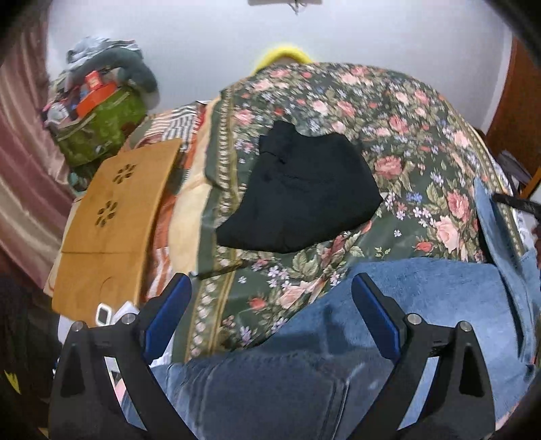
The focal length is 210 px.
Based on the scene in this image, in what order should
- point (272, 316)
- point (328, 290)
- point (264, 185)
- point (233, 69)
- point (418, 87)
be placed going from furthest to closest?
point (233, 69) > point (418, 87) > point (264, 185) > point (272, 316) > point (328, 290)

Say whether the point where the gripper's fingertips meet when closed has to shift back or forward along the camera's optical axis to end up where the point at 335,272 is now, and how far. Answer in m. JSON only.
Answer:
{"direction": "forward", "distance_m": 0.085}

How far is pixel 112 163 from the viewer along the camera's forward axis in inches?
19.74

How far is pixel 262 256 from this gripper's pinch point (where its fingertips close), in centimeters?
16.2

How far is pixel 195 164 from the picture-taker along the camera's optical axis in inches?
17.40

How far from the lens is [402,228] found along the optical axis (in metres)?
0.22

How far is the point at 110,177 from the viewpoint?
1.514 ft

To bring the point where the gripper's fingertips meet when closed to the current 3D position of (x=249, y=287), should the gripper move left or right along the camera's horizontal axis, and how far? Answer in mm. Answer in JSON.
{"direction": "left", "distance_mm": 29}

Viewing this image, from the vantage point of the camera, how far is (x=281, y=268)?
283 mm

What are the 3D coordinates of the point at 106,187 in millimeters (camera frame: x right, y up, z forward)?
(-460, 87, 438)

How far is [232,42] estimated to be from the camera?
2.920 feet

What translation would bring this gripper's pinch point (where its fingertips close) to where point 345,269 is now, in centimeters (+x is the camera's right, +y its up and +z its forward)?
(7.9, -2.0, 7.9)

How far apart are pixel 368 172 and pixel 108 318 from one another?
48.7 cm

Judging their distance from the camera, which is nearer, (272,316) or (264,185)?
(272,316)

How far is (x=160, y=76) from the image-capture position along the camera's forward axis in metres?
0.99

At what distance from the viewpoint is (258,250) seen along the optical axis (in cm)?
29.7

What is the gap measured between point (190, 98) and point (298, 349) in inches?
59.30

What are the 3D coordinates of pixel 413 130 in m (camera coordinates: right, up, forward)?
(0.334, 0.208, 0.375)

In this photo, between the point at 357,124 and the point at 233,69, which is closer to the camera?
the point at 357,124

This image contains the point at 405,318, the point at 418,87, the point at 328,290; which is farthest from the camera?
the point at 418,87

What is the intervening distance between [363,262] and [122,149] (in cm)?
91.3

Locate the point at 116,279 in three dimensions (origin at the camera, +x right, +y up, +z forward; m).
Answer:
(-0.288, -0.112, 0.295)

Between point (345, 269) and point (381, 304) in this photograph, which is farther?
point (345, 269)

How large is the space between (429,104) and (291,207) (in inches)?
20.36

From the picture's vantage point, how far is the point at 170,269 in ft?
1.12

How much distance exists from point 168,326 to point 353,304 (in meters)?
0.15

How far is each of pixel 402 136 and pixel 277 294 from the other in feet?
1.19
